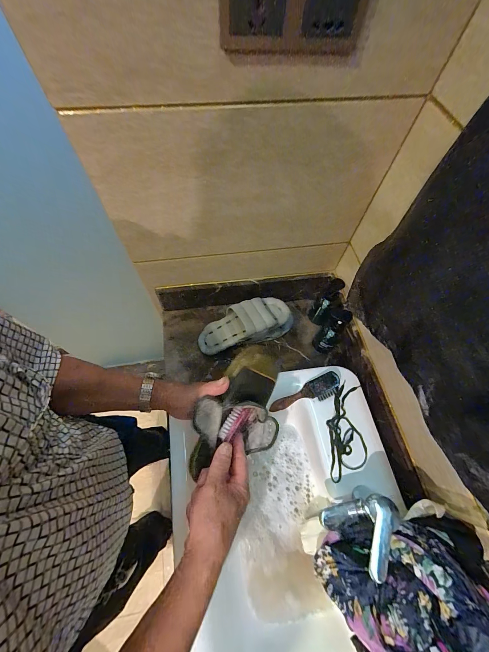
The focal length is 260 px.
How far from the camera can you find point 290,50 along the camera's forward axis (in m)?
0.39

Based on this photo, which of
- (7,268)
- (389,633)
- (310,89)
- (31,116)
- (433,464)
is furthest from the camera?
(7,268)

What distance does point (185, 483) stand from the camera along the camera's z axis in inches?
24.96

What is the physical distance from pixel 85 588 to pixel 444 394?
1.723 feet

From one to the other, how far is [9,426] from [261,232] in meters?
0.59

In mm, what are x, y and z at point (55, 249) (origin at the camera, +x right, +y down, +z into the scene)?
(-457, -183, 623)

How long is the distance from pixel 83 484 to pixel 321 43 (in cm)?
68.7

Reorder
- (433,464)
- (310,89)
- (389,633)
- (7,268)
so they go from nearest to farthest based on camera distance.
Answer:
(389,633)
(310,89)
(433,464)
(7,268)

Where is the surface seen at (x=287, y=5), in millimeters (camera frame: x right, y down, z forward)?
(54, -399, 323)

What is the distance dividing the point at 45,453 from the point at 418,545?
0.51m

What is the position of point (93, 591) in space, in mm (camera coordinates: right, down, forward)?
(-171, 300, 293)

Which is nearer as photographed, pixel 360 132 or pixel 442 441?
pixel 442 441

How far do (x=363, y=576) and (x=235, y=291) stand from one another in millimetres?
677

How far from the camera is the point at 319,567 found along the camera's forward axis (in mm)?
450

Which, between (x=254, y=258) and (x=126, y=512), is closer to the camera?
(x=126, y=512)

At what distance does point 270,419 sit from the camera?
42.6 centimetres

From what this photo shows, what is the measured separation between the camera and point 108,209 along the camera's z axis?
51.4 cm

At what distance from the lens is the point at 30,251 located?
24.51 inches

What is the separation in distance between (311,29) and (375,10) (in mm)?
99

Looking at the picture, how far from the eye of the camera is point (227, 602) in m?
0.51

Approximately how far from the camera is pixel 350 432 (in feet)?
1.88

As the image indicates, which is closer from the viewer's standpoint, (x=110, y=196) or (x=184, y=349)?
(x=110, y=196)

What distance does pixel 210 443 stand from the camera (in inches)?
15.59
